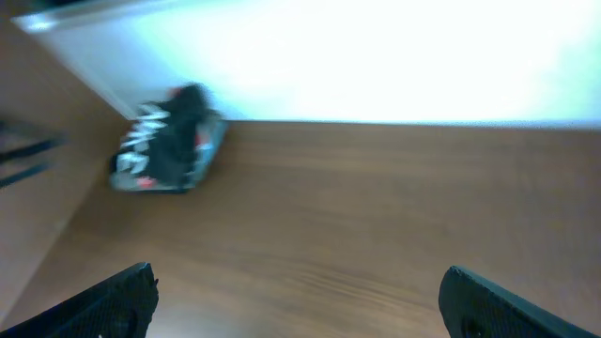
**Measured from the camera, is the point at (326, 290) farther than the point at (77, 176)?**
No.

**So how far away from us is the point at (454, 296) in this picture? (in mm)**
87

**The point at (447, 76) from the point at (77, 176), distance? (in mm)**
1079

